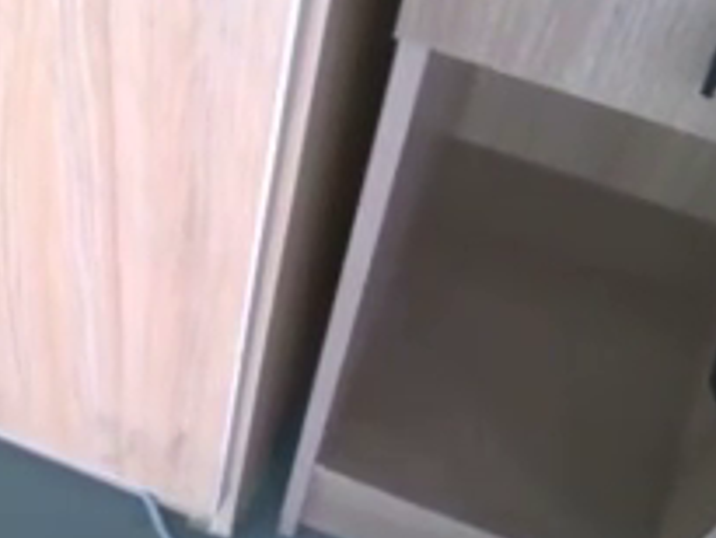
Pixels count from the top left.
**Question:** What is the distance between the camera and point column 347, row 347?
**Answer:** Point column 347, row 347 sits about 793 mm away.

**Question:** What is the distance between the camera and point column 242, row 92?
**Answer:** Point column 242, row 92 sits about 559 mm away.

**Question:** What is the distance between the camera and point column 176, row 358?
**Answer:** Point column 176, row 358 sits about 747 mm away.

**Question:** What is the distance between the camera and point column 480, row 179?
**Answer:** Point column 480, row 179 sits about 1150 mm away.

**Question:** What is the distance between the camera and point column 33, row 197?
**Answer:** Point column 33, row 197 sits about 663 mm away.

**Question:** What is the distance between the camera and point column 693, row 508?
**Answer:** Point column 693, row 508 sits about 877 mm away.

